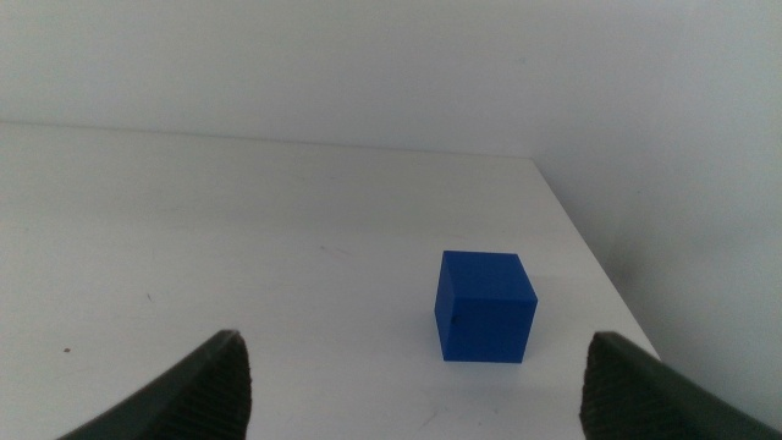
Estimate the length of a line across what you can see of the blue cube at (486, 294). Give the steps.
True size ≈ 6.8 cm
Endpoints: (484, 362), (488, 253)
Apparent size = √((488 − 484)² + (362 − 253)²) = 109 px
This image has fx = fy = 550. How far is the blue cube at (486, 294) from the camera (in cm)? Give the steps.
Depth = focal length × true size / apparent size = 550 × 6.8 / 109 = 34.3 cm
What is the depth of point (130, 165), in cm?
55.3
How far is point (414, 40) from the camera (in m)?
0.58
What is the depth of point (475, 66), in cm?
59.6
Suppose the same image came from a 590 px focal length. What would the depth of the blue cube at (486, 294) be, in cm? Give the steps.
Depth = focal length × true size / apparent size = 590 × 6.8 / 109 = 36.8 cm
